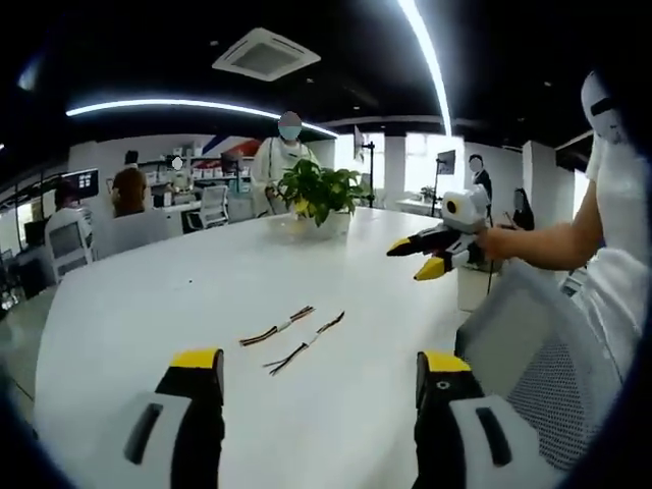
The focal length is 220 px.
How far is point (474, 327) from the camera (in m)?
0.296
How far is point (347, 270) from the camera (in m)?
0.595
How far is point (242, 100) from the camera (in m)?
3.286
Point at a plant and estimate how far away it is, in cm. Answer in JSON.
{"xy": [318, 191], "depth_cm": 79.7}
